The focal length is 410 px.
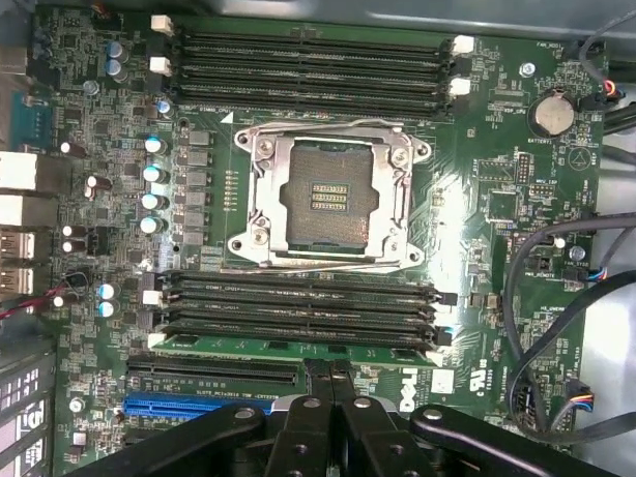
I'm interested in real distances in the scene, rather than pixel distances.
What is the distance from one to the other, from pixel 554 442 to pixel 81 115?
30.7 cm

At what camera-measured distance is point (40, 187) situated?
0.190 metres

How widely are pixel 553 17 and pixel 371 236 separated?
0.138 metres

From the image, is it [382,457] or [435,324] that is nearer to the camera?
[382,457]

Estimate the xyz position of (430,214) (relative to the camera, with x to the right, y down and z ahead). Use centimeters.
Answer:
(5.9, -1.3, 21.7)

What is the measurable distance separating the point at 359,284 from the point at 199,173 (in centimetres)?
10.1

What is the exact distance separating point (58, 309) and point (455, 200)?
0.725ft

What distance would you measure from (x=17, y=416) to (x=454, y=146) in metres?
0.256

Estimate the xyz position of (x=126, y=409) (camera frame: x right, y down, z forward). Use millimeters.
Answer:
(-100, 89, 208)

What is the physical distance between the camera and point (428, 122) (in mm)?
216

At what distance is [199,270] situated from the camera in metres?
0.216

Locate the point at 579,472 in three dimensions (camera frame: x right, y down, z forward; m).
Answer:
(0.050, 0.045, 0.077)

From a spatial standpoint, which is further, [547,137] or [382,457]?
[547,137]

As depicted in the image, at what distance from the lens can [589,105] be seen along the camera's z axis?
0.214 meters

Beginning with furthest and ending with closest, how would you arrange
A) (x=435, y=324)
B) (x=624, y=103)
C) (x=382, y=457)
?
(x=624, y=103) > (x=435, y=324) > (x=382, y=457)

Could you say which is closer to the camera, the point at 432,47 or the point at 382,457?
the point at 382,457

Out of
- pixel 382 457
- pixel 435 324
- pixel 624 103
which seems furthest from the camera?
pixel 624 103

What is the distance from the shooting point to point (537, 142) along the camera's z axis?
21.8cm

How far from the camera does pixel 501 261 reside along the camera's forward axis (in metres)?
0.219

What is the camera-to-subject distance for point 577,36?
0.213m

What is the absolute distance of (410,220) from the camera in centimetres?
21.7

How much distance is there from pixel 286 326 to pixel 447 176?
11.7cm

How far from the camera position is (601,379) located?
0.751 ft
